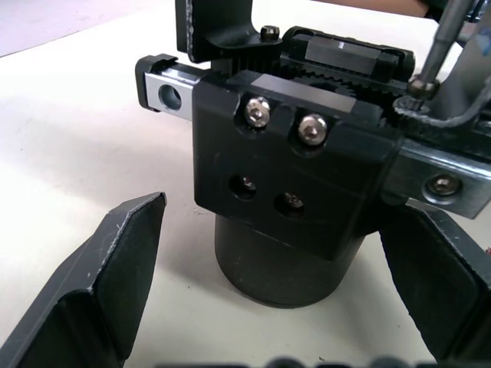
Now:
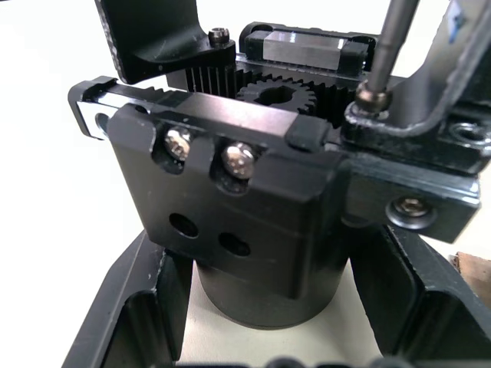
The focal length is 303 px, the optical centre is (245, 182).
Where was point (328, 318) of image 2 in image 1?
[341, 304]
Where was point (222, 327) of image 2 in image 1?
[236, 304]
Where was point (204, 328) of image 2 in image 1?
[217, 304]
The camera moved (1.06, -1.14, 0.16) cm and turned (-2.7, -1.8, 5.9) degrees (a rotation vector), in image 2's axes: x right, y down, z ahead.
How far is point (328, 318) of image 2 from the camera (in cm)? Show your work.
Same point in image 1: (341, 304)
Lens distortion: small
Corrected for the turn = (341, 304) rotated by (2.7, 1.8, -5.9) degrees = (361, 278)
Shift in y = 278 - 318 = -40 px
Pixels from centre = 278 - 182 = 96 px
Depth = (focal length * move down - pixels from centre * move ahead) / shift = (303 * (-1.14) - 96 * 0.16) / (-40) = (-345.42 - 15.36) / (-40) = -360.78 / (-40) = 9.0 cm
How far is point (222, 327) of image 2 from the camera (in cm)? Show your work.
Same point in image 1: (236, 304)
Lens distortion: small
Corrected for the turn = (236, 304) rotated by (2.7, 1.8, -5.9) degrees = (257, 288)
Shift in y = 288 - 327 = -39 px
Pixels from centre = 288 - 182 = 106 px
Depth = (focal length * move down - pixels from centre * move ahead) / shift = (303 * (-1.14) - 106 * 0.16) / (-39) = (-345.42 - 16.96) / (-39) = -362.38 / (-39) = 9.3 cm
